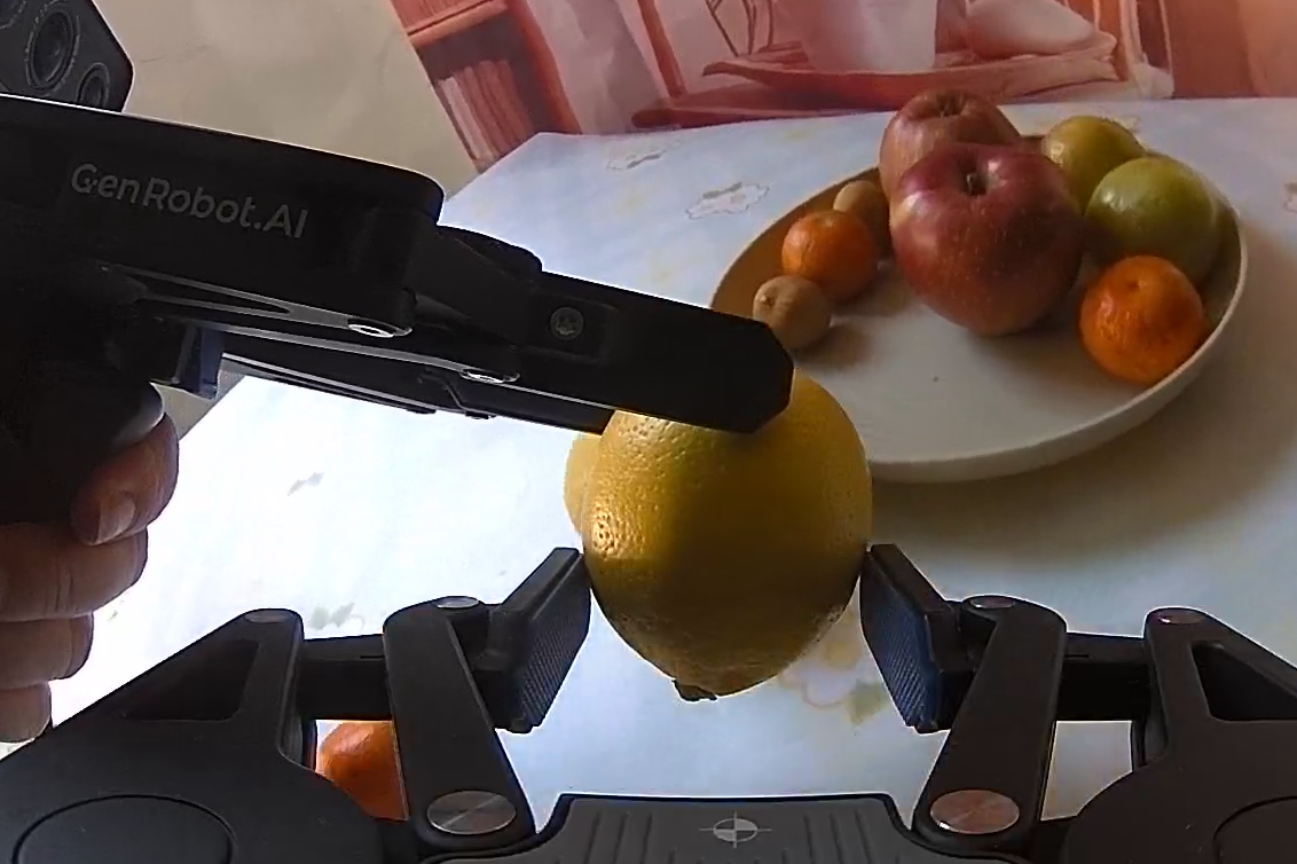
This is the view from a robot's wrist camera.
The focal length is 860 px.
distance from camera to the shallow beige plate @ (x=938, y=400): 0.271 meters
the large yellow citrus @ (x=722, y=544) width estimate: 0.045 meters
